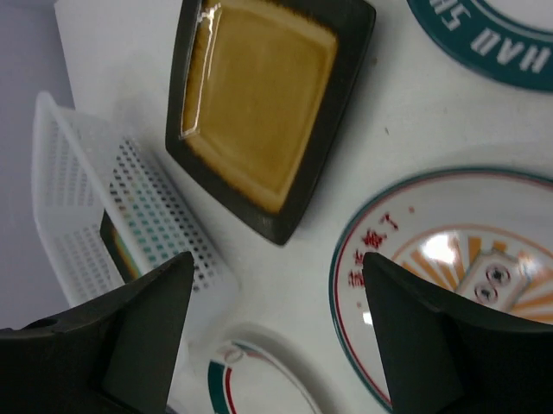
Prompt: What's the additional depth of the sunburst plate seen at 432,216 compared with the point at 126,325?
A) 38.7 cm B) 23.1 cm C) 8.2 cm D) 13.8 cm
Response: D

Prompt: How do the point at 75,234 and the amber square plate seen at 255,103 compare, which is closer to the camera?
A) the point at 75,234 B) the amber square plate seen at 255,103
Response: B

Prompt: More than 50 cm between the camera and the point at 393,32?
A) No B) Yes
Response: A

